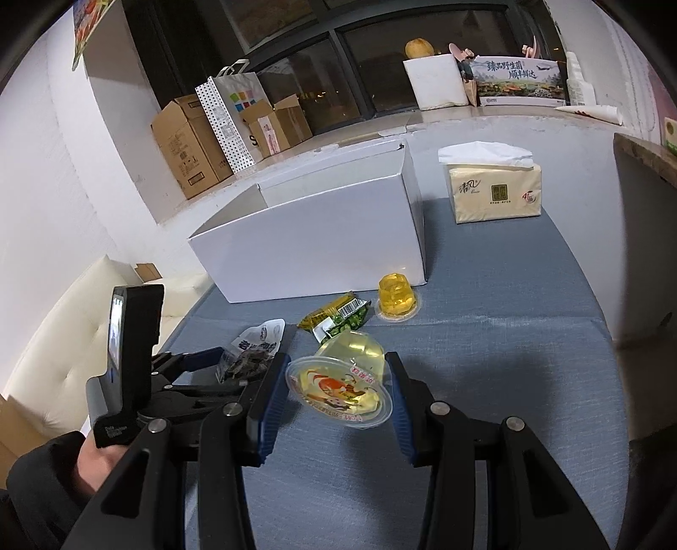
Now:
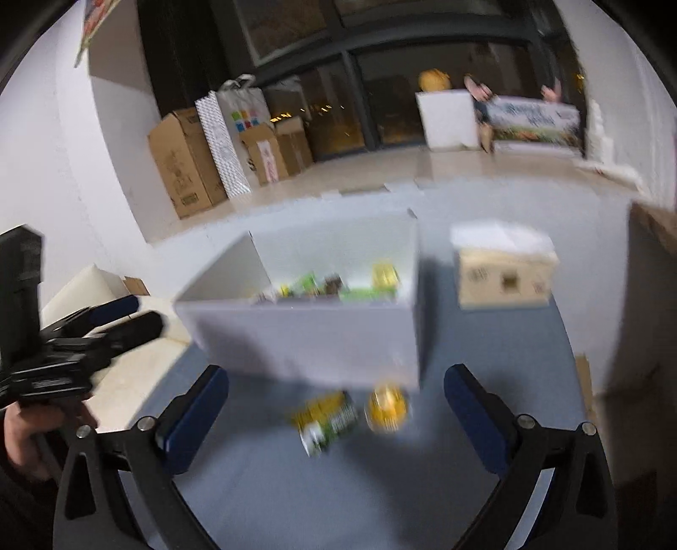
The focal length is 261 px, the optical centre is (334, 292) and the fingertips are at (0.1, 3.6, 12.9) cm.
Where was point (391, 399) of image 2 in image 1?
[397, 279]
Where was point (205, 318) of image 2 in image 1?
[218, 240]
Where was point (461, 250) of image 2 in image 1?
[449, 164]
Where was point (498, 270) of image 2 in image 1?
[486, 181]
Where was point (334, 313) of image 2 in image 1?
[333, 194]
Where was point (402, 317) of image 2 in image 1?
[393, 192]
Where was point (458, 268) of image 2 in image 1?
[451, 187]
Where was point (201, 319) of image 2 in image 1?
[214, 242]
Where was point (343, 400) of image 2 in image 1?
[352, 297]
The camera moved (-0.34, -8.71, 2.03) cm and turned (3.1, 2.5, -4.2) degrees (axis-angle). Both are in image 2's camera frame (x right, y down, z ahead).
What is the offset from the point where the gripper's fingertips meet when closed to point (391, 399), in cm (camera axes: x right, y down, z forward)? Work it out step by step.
In image 1: (397, 279)
Lens distortion: too large to triangulate
Depth by eye ≈ 21.5 cm
Right of the camera ≈ 5.1 cm
Down from the camera ≈ 9.6 cm
Offset = (right, down, depth) − fingertips = (5.1, 9.6, 21.5) − (0.1, 3.6, 12.9) = (5.0, 6.0, 8.6) cm
Between the fingers? no
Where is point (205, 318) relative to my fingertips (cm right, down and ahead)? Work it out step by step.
In image 1: (218, 240)
Lens distortion: too large to triangulate
Depth by eye ≈ 26.5 cm
Right of the camera ≈ -14.4 cm
Down from the camera ≈ 2.9 cm
Offset = (right, down, depth) − fingertips = (-14.4, 2.9, 26.5) − (0.1, 3.6, 12.9) = (-14.5, -0.7, 13.6) cm
Between the fingers? no
